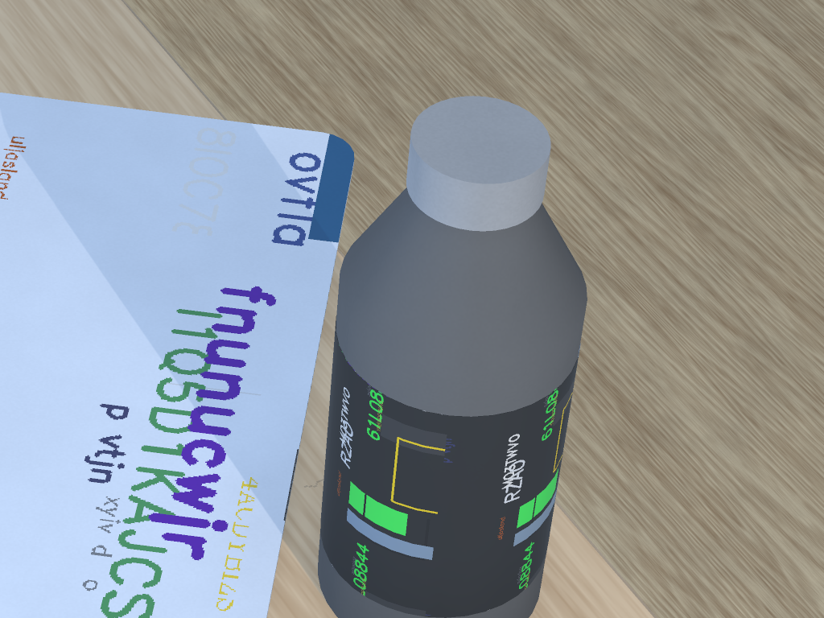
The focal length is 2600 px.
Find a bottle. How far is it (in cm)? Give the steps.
Location: (451, 379)
Edges: (333, 351), (575, 369)
Span in pixels = √((575 - 333)² + (369 - 351)²) = 243 px
Real span ≈ 5.5 cm
Distance from the camera = focal length · real span / span in pixels = 2600 · 5.5 / 243 = 58.8 cm
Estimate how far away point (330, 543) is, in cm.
62.2
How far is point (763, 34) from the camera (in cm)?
235.4
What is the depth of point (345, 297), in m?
0.574
